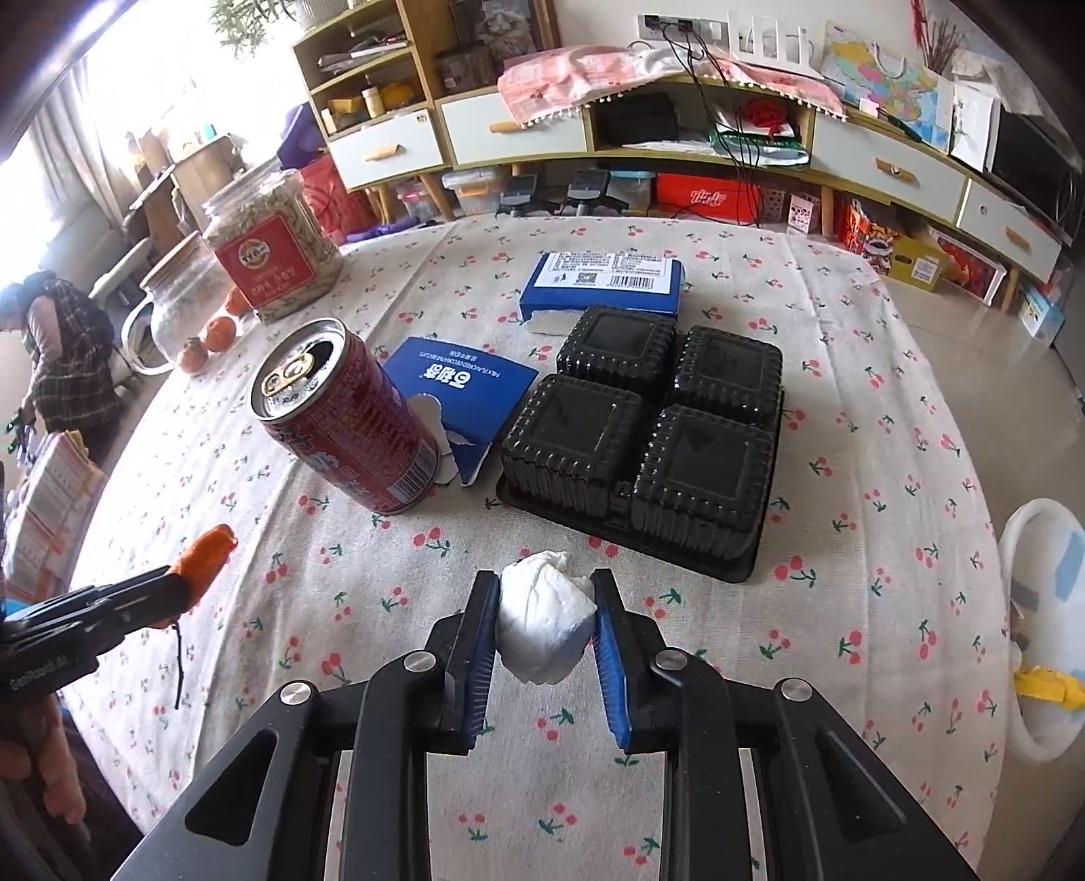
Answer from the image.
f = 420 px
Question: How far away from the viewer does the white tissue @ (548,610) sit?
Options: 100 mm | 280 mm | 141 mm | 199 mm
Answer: 100 mm

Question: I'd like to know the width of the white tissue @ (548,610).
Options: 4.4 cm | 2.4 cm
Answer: 2.4 cm

